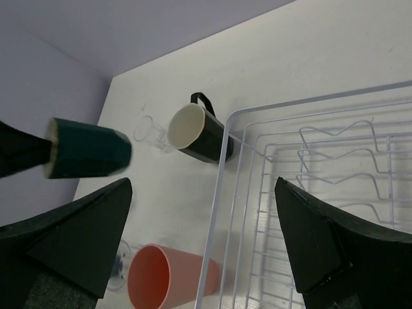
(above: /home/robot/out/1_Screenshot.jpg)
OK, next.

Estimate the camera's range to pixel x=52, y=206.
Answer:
79.4 cm
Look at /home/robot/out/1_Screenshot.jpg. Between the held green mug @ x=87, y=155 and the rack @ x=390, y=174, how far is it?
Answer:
40.8 cm
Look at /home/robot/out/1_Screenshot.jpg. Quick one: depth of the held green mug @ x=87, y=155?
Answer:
35.8 cm
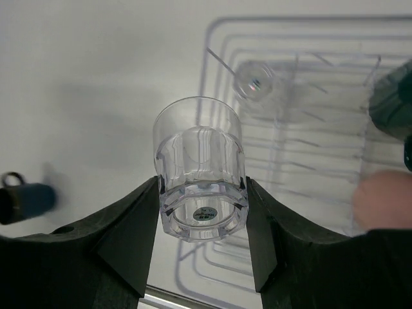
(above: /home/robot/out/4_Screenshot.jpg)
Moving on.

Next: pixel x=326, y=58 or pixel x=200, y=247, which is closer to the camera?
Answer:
pixel x=326, y=58
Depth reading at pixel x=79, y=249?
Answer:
6.0 cm
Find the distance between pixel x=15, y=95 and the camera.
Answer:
50.9 cm
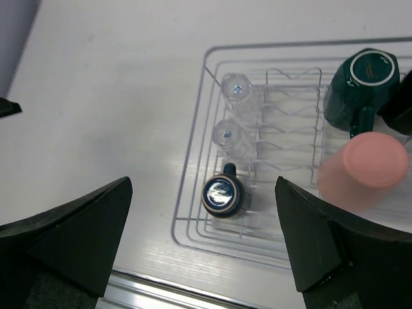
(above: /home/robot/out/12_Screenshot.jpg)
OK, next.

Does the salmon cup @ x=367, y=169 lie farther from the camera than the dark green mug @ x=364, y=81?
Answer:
no
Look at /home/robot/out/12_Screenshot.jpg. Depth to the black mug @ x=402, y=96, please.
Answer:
31.2 cm
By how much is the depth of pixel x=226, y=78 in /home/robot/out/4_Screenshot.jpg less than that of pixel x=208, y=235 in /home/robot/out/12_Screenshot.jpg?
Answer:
6.0 cm
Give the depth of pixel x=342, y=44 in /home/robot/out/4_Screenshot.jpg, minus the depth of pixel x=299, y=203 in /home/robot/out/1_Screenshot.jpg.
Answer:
22.7 cm
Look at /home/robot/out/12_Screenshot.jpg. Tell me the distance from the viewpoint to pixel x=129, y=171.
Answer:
52.1 cm
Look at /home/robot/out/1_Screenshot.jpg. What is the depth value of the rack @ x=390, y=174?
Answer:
31.9 cm
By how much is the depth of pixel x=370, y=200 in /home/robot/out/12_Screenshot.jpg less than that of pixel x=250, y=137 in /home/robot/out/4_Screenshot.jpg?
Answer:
9.2 cm
